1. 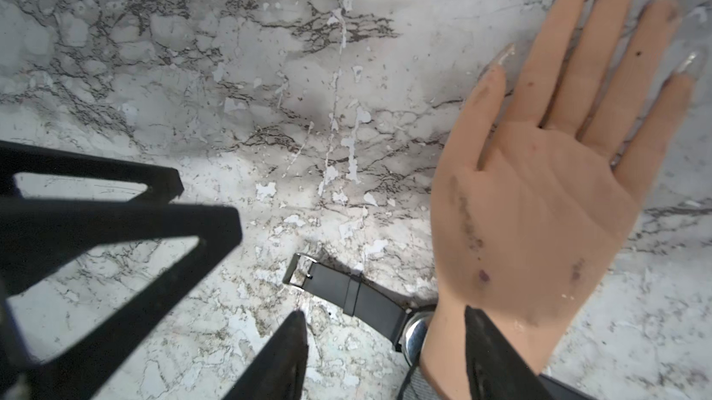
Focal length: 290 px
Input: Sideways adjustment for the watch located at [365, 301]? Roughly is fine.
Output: 9 mm left
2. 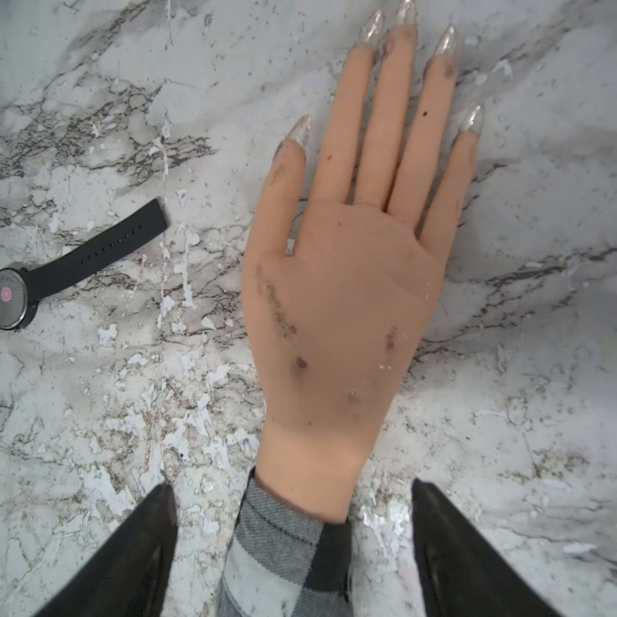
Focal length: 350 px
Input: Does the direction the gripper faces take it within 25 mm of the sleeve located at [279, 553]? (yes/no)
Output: No
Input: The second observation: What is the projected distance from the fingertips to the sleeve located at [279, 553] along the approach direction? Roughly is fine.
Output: 20 mm
